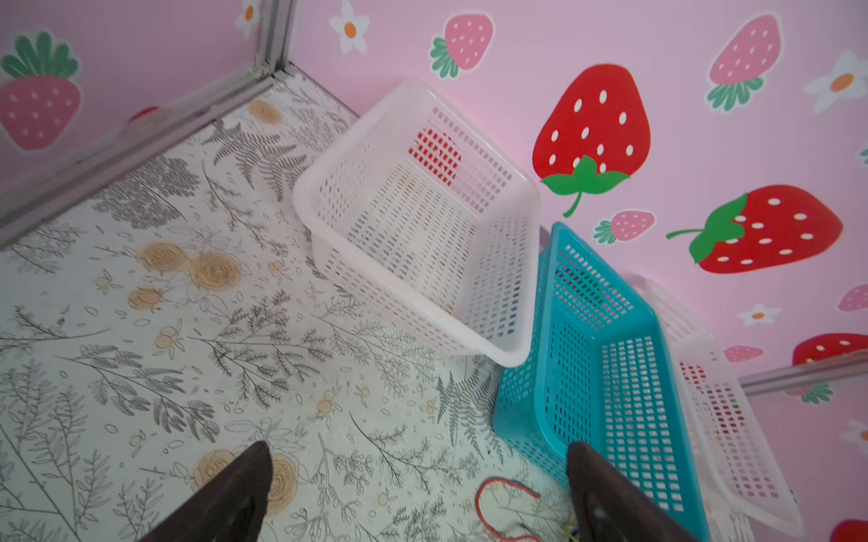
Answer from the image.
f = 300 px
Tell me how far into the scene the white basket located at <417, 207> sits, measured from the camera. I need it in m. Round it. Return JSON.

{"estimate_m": 0.48}

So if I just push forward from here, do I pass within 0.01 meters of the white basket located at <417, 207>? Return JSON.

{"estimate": false}

